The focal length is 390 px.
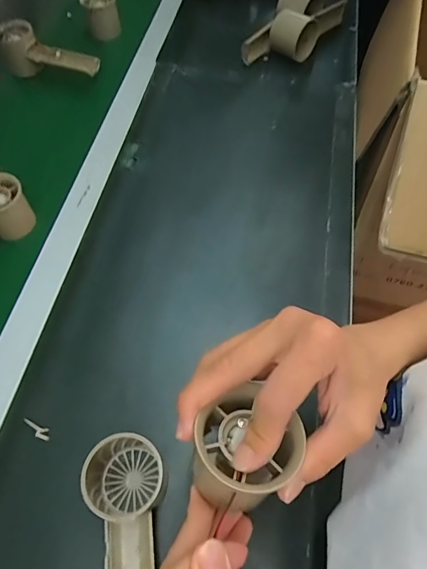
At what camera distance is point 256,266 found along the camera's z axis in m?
0.47

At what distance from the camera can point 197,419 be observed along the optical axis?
19.8cm

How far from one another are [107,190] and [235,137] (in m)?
0.19

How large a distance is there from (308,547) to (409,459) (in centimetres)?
14.2

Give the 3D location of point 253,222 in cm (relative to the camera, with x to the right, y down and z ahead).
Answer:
(4.9, -7.6, 48.5)

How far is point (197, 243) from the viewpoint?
47.0 cm

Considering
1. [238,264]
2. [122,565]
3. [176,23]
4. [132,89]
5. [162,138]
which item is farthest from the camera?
[176,23]

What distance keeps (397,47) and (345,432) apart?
67.6 cm

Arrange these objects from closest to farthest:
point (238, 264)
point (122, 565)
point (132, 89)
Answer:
point (122, 565)
point (238, 264)
point (132, 89)

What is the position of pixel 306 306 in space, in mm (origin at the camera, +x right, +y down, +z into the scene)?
(106, 25, 447)

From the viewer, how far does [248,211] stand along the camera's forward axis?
0.49 metres

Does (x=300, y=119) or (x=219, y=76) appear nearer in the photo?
(x=300, y=119)

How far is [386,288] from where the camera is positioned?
2.286ft

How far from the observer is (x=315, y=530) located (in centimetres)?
30.3

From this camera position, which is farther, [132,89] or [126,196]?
[132,89]

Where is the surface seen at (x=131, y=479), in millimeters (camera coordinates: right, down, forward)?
(-68, 162, 321)

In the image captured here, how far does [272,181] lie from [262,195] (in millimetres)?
26

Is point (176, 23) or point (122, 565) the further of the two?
point (176, 23)

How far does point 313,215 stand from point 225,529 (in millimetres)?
363

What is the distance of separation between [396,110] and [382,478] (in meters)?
0.38

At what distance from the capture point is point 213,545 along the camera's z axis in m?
0.18

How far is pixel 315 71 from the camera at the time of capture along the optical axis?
61.9 cm

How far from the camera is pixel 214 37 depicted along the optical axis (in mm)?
711
